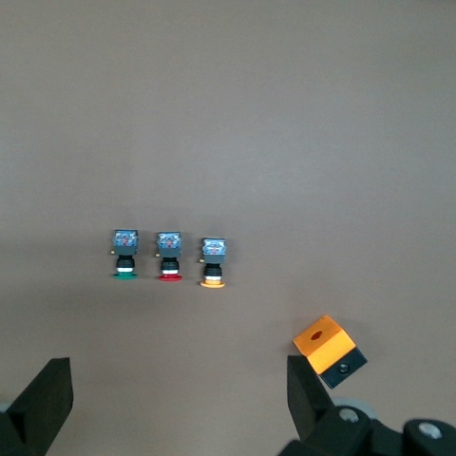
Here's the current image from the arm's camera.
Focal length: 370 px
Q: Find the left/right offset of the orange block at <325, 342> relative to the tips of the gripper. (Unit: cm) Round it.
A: right 20 cm
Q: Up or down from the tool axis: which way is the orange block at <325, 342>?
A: down
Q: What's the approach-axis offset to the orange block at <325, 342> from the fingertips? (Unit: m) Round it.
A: ~0.37 m
